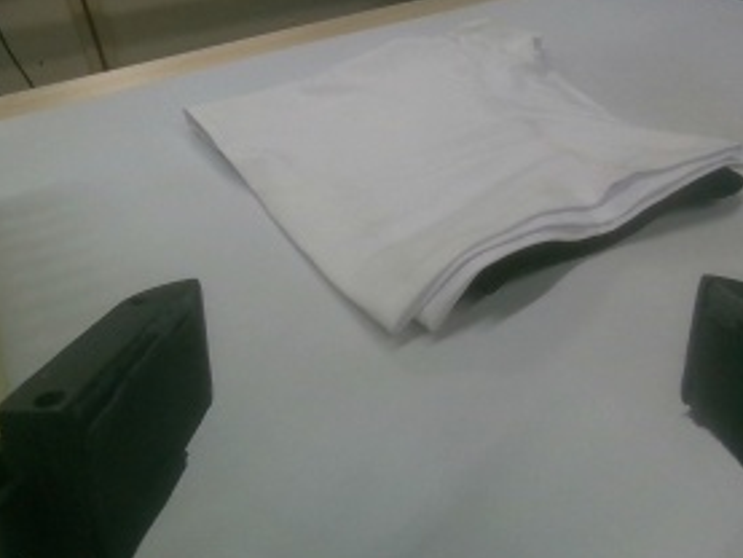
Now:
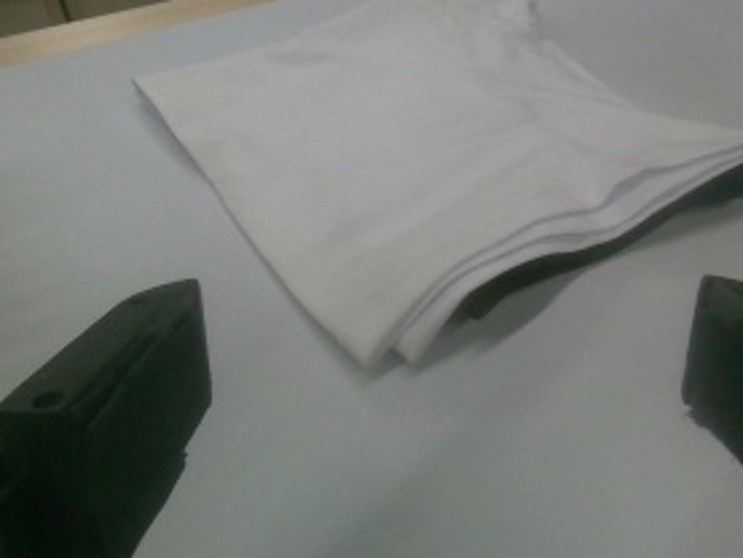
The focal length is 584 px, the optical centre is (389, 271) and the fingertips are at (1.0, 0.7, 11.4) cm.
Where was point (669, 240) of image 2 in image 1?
[660, 234]
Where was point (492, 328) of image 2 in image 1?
[502, 306]
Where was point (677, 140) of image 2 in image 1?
[664, 148]
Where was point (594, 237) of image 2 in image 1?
[591, 229]
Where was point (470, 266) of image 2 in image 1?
[481, 249]
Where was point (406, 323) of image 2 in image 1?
[427, 297]
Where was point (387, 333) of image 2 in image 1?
[410, 306]
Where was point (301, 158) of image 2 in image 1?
[333, 171]
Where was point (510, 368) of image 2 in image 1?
[518, 336]
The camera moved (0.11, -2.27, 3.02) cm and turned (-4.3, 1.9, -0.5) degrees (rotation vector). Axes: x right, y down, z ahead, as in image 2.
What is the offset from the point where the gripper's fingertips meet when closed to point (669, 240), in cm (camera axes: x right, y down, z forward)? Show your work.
Match in image 1: (660, 234)
Lens distortion: small
Corrected for the turn = (660, 234) rotated by (4.3, -1.9, 0.5) degrees = (639, 193)
Shift in y = 193 − 240 = -47 px
Pixels from centre = 193 − 271 = -78 px
Depth = (focal length × move down − pixels from centre × move ahead) ÷ shift = (584 × (-2.27) − (-78) × 3.02) ÷ (-47) = (-1325.68 − (-235.56)) ÷ (-47) = -1090.12 ÷ (-47) = 23.2 cm
Right of the camera = (x − centre x) × depth ÷ focal length = (669 − 389) × 23.2 ÷ 584 = 11.1 cm
Down from the camera = (y − centre y) × depth ÷ focal length = (240 − 271) × 23.2 ÷ 584 = -1.2 cm
From the fingertips = (right, down, depth) − fingertips = (11.1, -1.2, 23.2) − (1.0, 0.7, 11.4) = (10.1, -1.9, 11.8) cm
Between the fingers? no
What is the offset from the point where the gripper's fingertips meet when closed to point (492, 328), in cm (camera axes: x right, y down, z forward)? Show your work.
Match in image 1: (502, 306)
Lens distortion: small
Corrected for the turn = (502, 306) rotated by (4.3, -1.9, 0.5) degrees = (482, 263)
Shift in y = 263 − 328 = -65 px
Pixels from centre = 263 − 271 = -8 px
Depth = (focal length × move down − pixels from centre × move ahead) ÷ shift = (584 × (-2.27) − (-8) × 3.02) ÷ (-65) = (-1325.68 − (-24.16)) ÷ (-65) = -1301.52 ÷ (-65) = 20.0 cm
Right of the camera = (x − centre x) × depth ÷ focal length = (492 − 389) × 20.0 ÷ 584 = 3.5 cm
Down from the camera = (y − centre y) × depth ÷ focal length = (328 − 271) × 20.0 ÷ 584 = 2.0 cm
From the fingertips = (right, down, depth) − fingertips = (3.5, 2.0, 20.0) − (1.0, 0.7, 11.4) = (2.5, 1.3, 8.6) cm
Between the fingers? no
